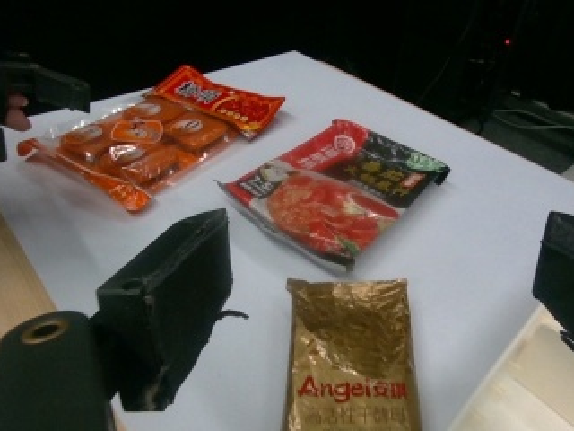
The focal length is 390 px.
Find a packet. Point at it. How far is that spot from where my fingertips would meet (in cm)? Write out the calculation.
Where the fingertips would meet: pixel (374, 237), depth ≈ 11.2 cm
Packet: pixel (350, 383), depth ≈ 23.7 cm
Forward = object depth - fingertip depth = 23.7 - 11.2 = 12.5 cm
Right of the fingertips ≈ -0.5 cm
Down from the fingertips ≈ 9.6 cm
Total distance = sqrt(forward^2 + right^2 + down^2) = sqrt(12.5^2 + (-0.5)^2 + 9.6^2) = 15.8 cm
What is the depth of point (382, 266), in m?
0.347
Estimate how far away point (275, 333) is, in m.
0.289
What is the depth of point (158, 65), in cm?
116.5
